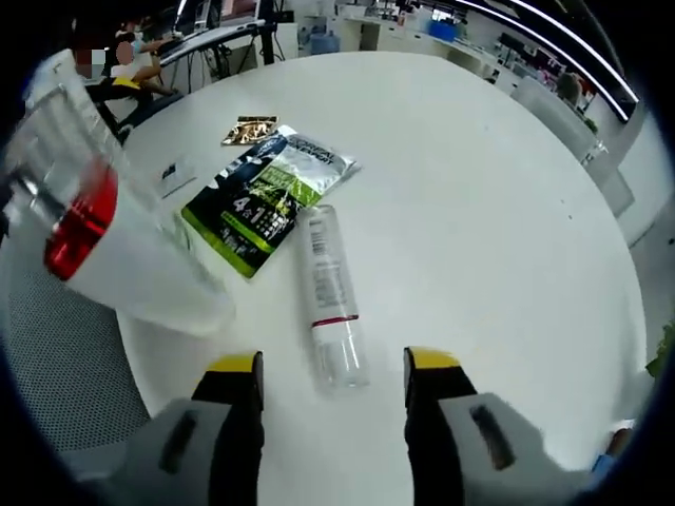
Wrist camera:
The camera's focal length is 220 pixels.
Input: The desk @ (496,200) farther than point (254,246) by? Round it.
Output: 4 cm.
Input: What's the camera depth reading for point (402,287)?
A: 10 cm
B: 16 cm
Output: B
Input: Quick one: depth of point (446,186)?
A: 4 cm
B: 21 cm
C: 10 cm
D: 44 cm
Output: B
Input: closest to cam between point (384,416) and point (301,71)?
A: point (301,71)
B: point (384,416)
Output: B
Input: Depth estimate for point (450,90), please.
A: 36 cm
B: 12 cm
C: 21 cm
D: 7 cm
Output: A
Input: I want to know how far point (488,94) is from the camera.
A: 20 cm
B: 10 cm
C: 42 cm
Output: C
